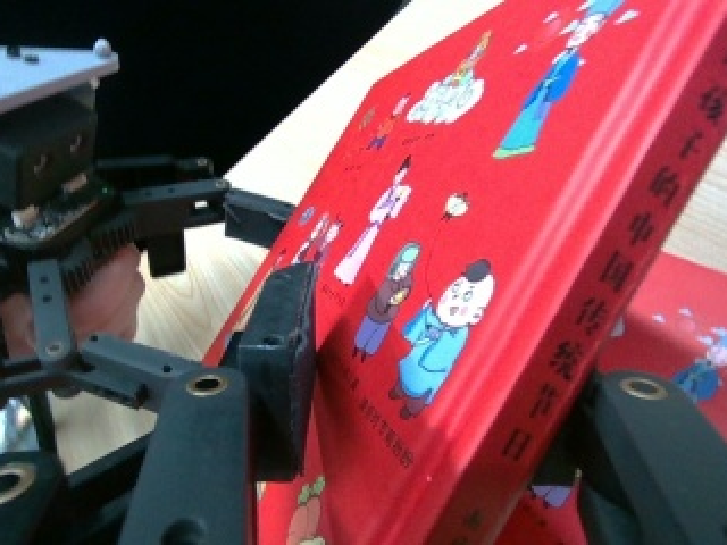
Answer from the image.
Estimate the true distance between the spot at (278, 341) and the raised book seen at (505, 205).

1.5 inches

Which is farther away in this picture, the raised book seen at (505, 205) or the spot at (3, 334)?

the spot at (3, 334)

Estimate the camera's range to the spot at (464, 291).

2.8 inches

